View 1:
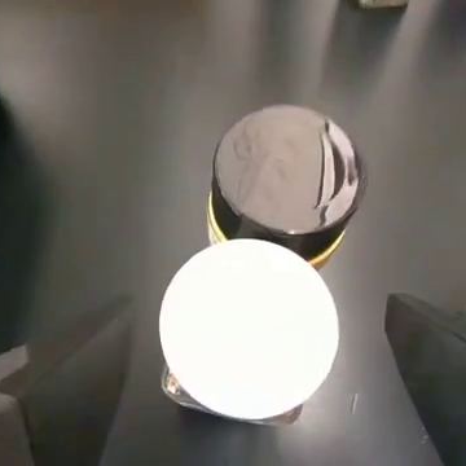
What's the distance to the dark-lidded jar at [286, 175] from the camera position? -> Approx. 0.115 m.
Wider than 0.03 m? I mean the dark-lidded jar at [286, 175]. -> Yes.
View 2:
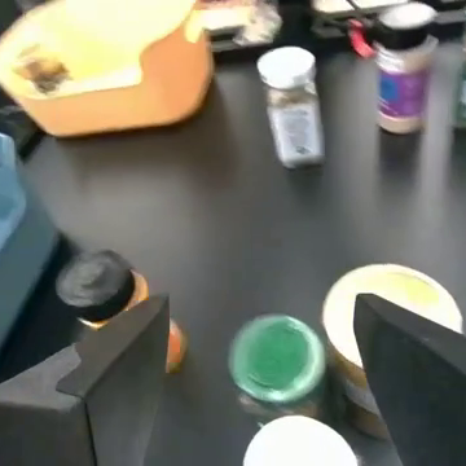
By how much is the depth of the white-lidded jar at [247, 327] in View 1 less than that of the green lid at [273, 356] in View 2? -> 0.102 m.
